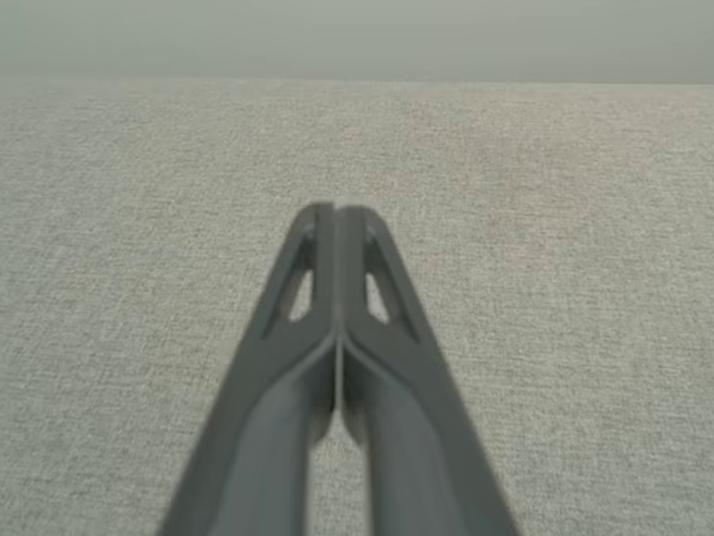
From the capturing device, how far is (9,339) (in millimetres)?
281

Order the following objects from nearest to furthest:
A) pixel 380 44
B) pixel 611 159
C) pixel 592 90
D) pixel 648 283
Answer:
1. pixel 648 283
2. pixel 611 159
3. pixel 592 90
4. pixel 380 44

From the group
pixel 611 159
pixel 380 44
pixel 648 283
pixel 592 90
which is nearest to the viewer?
pixel 648 283

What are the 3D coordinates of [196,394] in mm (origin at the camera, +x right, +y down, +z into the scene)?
(-56, 43, 260)

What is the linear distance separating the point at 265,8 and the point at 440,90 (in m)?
0.273

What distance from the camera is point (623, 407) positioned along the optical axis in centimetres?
25.3

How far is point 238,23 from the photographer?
667 millimetres

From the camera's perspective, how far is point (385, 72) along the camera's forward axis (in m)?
0.677

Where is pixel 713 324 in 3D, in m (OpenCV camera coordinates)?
(0.128, 0.019, 0.279)

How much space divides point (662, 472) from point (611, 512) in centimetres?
2.2

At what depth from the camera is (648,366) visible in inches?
10.41

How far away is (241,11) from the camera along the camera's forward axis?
65.8cm

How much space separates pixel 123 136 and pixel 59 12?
0.384m

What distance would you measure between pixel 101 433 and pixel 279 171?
0.161 meters

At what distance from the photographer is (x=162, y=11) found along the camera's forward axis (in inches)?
26.45

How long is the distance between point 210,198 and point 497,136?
15.5 cm

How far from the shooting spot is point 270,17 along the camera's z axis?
65.7 cm

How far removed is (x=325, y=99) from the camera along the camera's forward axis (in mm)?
439

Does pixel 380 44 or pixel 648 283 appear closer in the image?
pixel 648 283

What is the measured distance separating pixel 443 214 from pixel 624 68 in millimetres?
389

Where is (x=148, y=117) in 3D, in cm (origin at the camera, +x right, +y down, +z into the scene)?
(-12.2, -8.7, 41.8)
